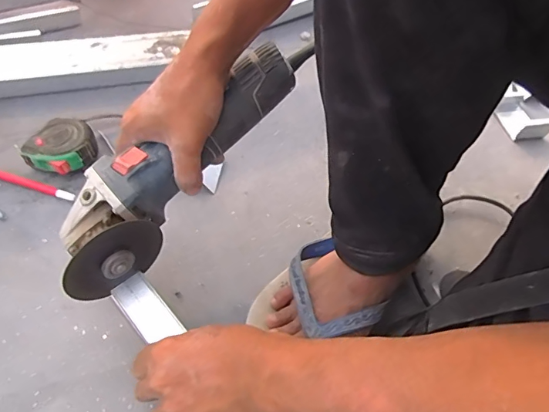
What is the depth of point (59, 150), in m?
0.549
